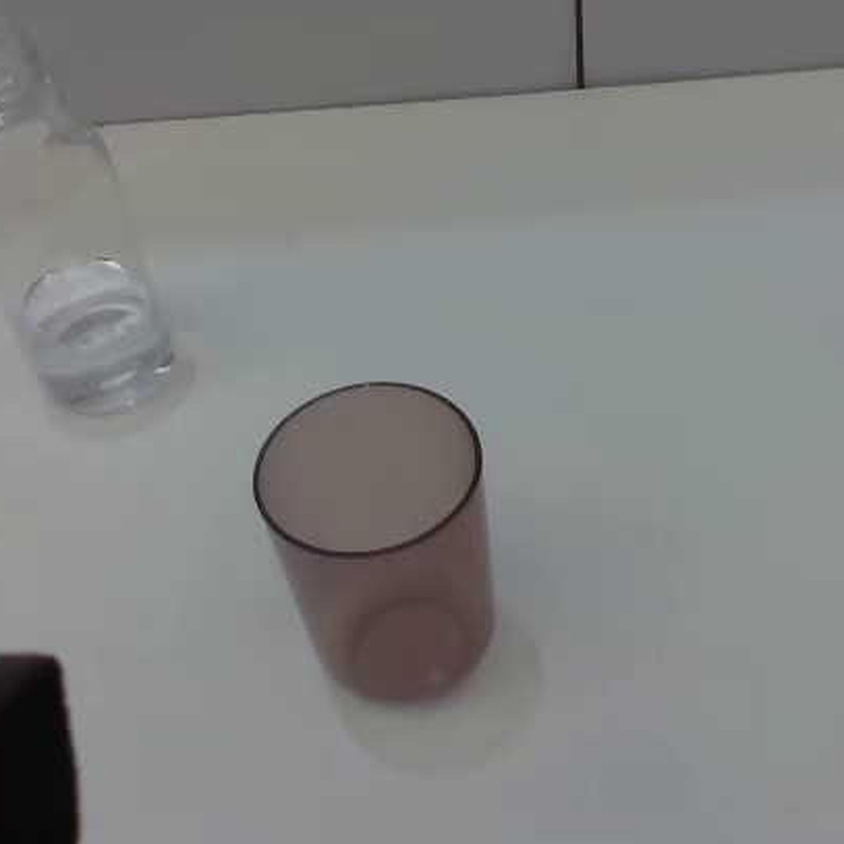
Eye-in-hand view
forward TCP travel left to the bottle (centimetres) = 39
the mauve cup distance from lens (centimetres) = 42
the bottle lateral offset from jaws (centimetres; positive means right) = -17
